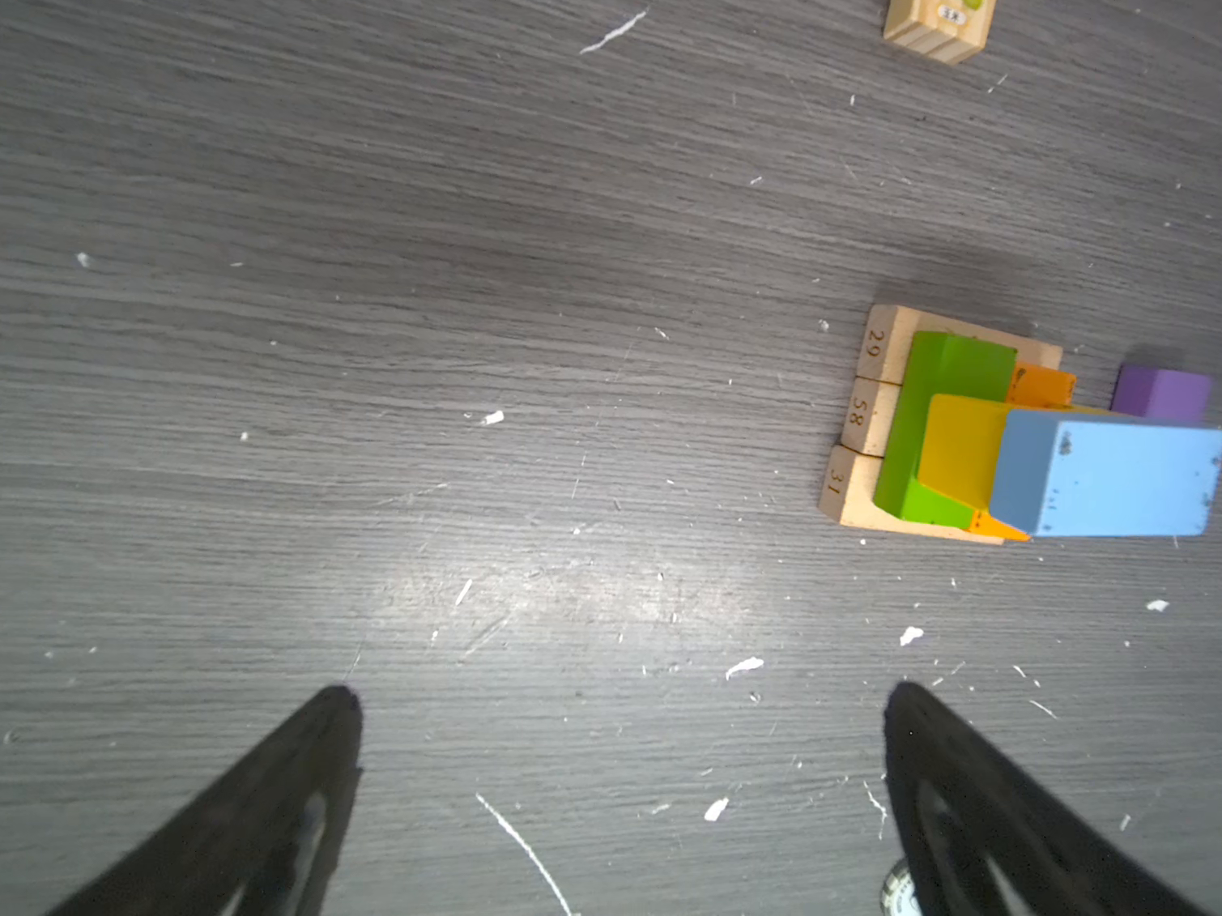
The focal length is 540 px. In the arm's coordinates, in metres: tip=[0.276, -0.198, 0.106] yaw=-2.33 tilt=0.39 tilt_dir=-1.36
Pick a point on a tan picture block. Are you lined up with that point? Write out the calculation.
Tan picture block: pixel (896, 323)
Going straight down, the gripper lands at: (544, 524)
Error right in the image ~ 0.120 m
Error up in the image ~ 0.063 m
Image right, in the arm's axes = (cos(yaw), sin(yaw)) = (cos(-2.33), sin(-2.33)) = (-0.688, -0.725)
Image up, in the arm's axes = (-sin(yaw), cos(yaw)) = (0.725, -0.688)
Move = error right * image right + error up * image up = 0.120 * (-0.688, -0.725) + 0.063 * (0.725, -0.688) = (-0.037, -0.130) m
Target = tip + move = (0.276, -0.198) + (-0.037, -0.130) = (0.239, -0.328) m
Distance to move = sqrt((-0.037)**2 + (-0.130)**2) = 0.135 m
Lined up (within 0.02 m)? 0.135 >= 0.02, so no
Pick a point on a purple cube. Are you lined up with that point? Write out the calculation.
Purple cube: pixel (1160, 394)
Going straight down, the gripper lands at: (544, 524)
Error right in the image ~ 0.244 m
Error up in the image ~ 0.036 m
Image right, in the arm's axes = (cos(yaw), sin(yaw)) = (cos(-2.33), sin(-2.33)) = (-0.688, -0.725)
Image up, in the arm's axes = (-sin(yaw), cos(yaw)) = (0.725, -0.688)
Move = error right * image right + error up * image up = 0.244 * (-0.688, -0.725) + 0.036 * (0.725, -0.688) = (-0.142, -0.202) m
Target = tip + move = (0.276, -0.198) + (-0.142, -0.202) = (0.134, -0.400) m
Distance to move = sqrt((-0.142)**2 + (-0.202)**2) = 0.247 m
Lined up (within 0.02 m)? 0.247 >= 0.02, so no
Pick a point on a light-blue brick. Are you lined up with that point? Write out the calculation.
Light-blue brick: pixel (1100, 475)
Going straight down, the gripper lands at: (544, 524)
Error right in the image ~ 0.134 m
Error up in the image ~ 0.027 m
Image right, in the arm's axes = (cos(yaw), sin(yaw)) = (cos(-2.33), sin(-2.33)) = (-0.688, -0.725)
Image up, in the arm's axes = (-sin(yaw), cos(yaw)) = (0.725, -0.688)
Move = error right * image right + error up * image up = 0.134 * (-0.688, -0.725) + 0.027 * (0.725, -0.688) = (-0.073, -0.116) m
Target = tip + move = (0.276, -0.198) + (-0.073, -0.116) = (0.203, -0.314) m
Distance to move = sqrt((-0.073)**2 + (-0.116)**2) = 0.137 m
Lined up (within 0.02 m)? 0.137 >= 0.02, so no
